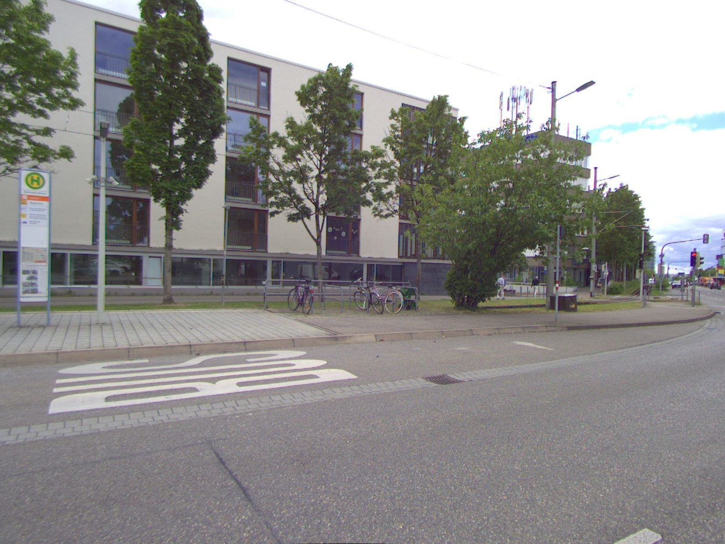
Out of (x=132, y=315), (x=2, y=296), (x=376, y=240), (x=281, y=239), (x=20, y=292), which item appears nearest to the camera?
(x=20, y=292)

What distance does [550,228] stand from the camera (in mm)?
14438

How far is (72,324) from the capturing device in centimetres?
910

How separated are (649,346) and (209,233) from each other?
823 inches

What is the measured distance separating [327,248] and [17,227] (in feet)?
67.9

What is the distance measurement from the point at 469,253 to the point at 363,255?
512 inches

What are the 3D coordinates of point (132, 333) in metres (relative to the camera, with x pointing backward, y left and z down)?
(-8.26, 4.34, 1.12)

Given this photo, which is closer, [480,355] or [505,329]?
[480,355]

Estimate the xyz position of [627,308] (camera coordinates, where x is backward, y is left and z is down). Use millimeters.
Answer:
(-20255, -11779, 1541)

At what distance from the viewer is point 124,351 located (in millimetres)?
7222

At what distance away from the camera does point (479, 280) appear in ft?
53.8

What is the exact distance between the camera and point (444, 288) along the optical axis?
1674 centimetres

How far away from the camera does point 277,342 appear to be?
28.4ft

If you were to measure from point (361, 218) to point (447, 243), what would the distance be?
15874 millimetres

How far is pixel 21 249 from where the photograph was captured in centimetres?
879

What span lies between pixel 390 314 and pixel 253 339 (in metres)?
5.30

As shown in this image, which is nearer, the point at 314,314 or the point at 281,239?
the point at 314,314

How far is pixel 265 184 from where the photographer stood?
2021 centimetres

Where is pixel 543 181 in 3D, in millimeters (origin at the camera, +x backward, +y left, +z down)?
(-16832, -6709, -3244)

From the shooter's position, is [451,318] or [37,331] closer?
[37,331]

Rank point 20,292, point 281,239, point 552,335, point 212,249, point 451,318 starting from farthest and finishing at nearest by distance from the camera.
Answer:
point 281,239
point 212,249
point 451,318
point 552,335
point 20,292

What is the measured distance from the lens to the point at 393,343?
9384 mm

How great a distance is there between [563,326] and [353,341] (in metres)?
7.56
